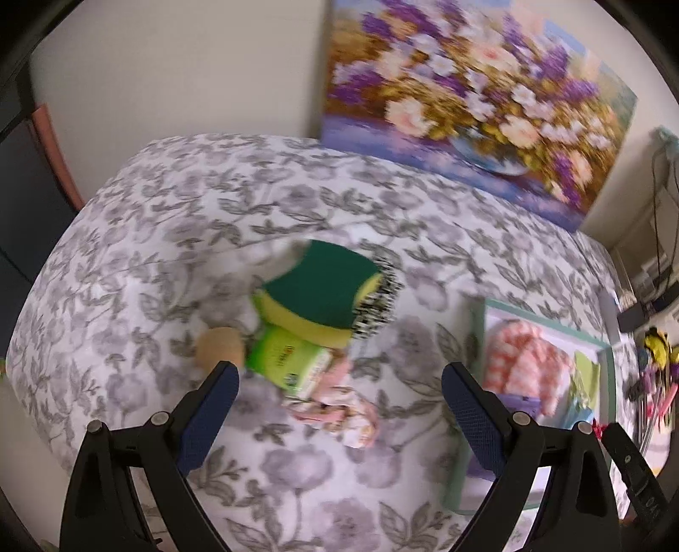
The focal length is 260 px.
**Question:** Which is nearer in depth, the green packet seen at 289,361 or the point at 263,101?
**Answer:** the green packet seen at 289,361

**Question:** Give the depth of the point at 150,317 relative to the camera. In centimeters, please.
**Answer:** 25.0 cm

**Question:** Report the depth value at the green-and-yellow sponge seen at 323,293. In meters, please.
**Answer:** 0.199 m

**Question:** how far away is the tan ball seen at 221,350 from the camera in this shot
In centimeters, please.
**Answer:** 22.7 cm

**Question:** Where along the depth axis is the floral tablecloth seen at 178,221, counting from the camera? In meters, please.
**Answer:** 0.329 m

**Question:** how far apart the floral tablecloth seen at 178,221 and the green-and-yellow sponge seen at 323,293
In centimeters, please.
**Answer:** 28.4 cm

